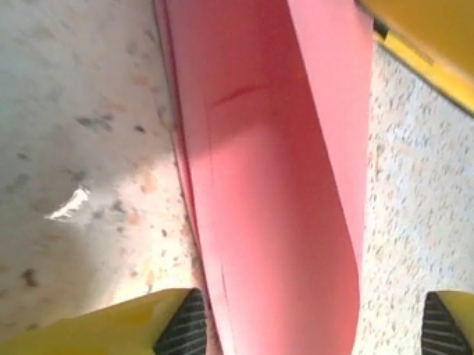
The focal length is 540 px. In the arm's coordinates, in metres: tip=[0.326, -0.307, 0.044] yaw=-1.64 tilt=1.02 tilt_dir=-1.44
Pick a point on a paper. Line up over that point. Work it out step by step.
Paper: pixel (270, 63)
Where the gripper would land: (175, 260)
Offset right in the image ≈ 0.027 m
Offset up in the image ≈ 0.036 m
Image right, in the arm's axes = (cos(yaw), sin(yaw)) = (cos(-1.64), sin(-1.64)) = (-0.069, -0.998)
Image up, in the arm's axes = (-sin(yaw), cos(yaw)) = (0.998, -0.069)
Move = offset right × image right + offset up × image up = 0.027 × (-0.069, -0.998) + 0.036 × (0.998, -0.069) = (0.034, -0.029) m
Goal = tip + move = (0.326, -0.307) + (0.034, -0.029) = (0.360, -0.336) m
Distance to move = √(0.034² + (-0.029)²) = 0.045 m
Lined up before moving (within 0.02 m)? 0.045 ≥ 0.02, so no
